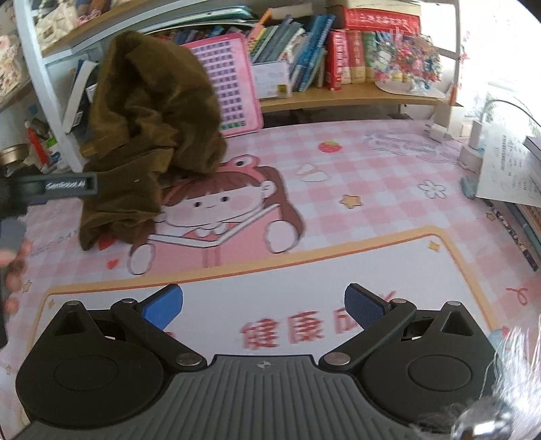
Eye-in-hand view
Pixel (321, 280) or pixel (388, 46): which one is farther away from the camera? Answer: The farther one is pixel (388, 46).
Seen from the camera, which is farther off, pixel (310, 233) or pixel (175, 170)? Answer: Pixel (175, 170) is deeper.
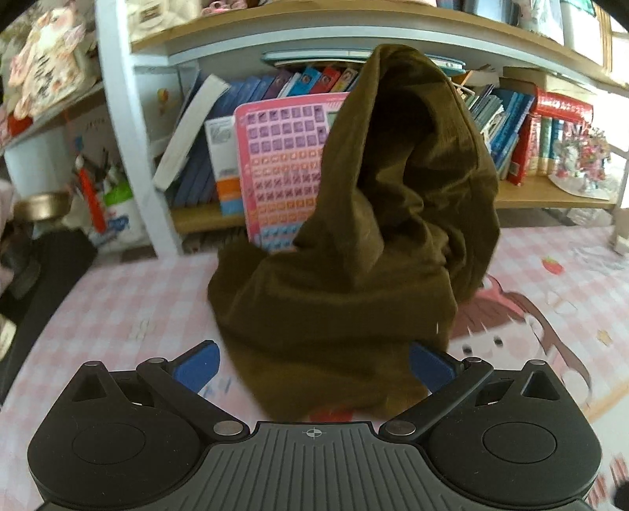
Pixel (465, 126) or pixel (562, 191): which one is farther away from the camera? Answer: The farther one is pixel (562, 191).
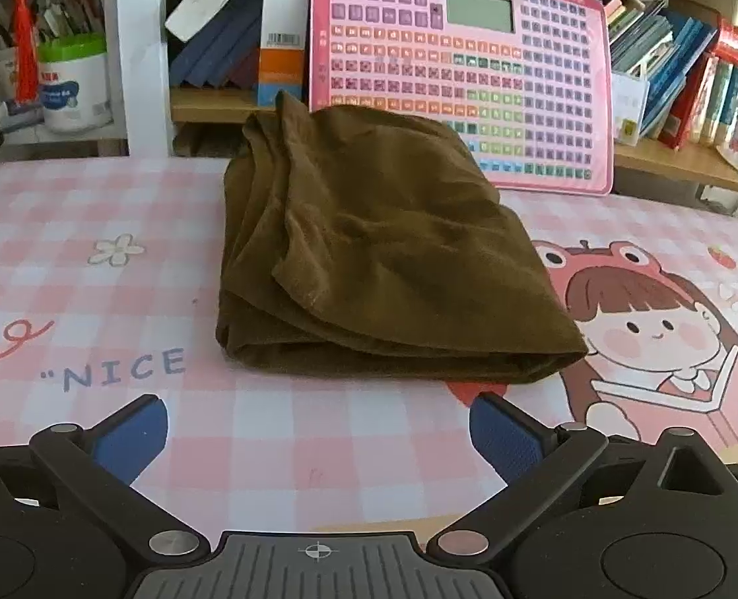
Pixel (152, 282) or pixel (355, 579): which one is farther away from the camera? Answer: The farther one is pixel (152, 282).
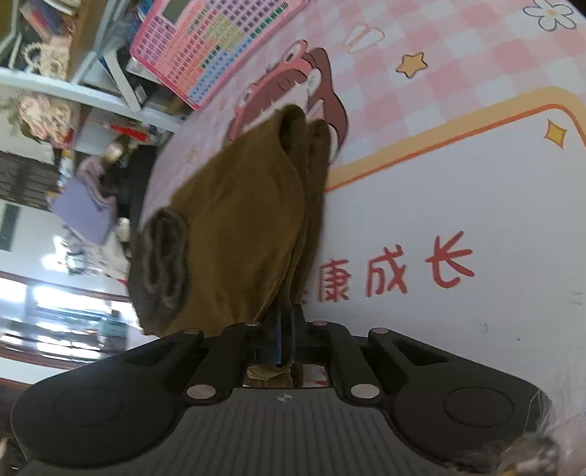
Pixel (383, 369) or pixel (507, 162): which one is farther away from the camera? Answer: The farther one is pixel (507, 162).
